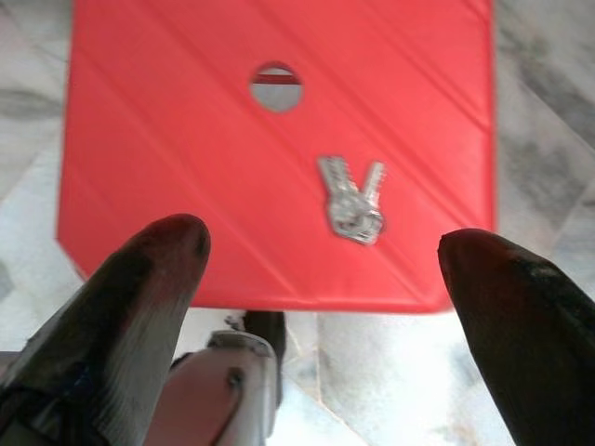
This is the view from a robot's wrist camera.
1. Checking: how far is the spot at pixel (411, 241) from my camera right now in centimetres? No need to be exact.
roughly 21 cm
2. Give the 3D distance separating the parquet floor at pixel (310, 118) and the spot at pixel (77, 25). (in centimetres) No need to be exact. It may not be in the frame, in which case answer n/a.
n/a
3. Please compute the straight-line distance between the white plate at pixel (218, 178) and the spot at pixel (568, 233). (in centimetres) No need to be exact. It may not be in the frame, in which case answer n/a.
n/a
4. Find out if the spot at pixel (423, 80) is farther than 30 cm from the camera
no
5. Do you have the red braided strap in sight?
no
